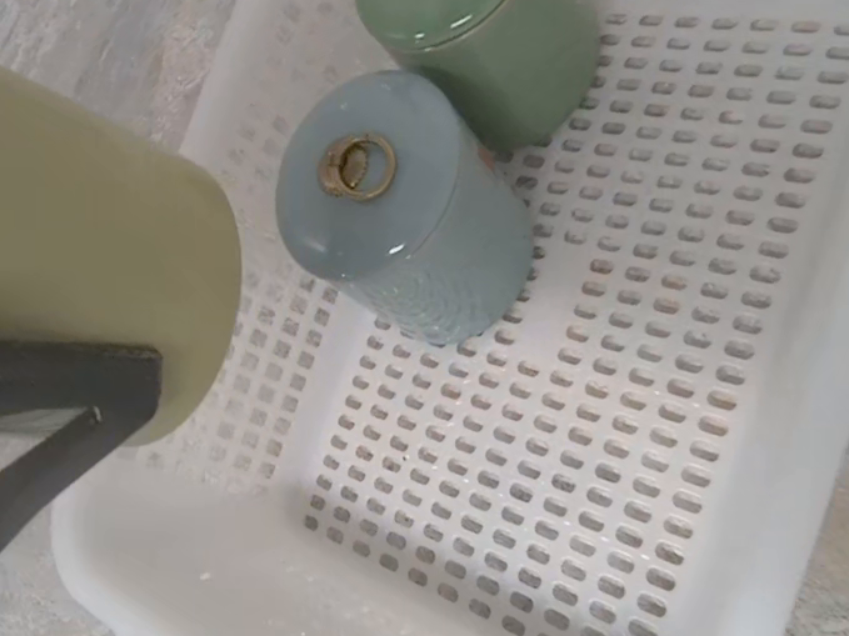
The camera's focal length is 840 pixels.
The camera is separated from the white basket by 37 centimetres.
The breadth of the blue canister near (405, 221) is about 8 centimetres.
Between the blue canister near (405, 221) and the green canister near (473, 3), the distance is 8 centimetres.
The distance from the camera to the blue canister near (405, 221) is 31 centimetres.
